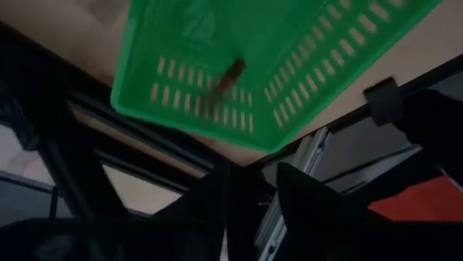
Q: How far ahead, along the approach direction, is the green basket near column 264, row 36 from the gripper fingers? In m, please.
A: 0.078 m
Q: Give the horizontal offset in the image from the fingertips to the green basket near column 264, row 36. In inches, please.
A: Right: 0.4 in
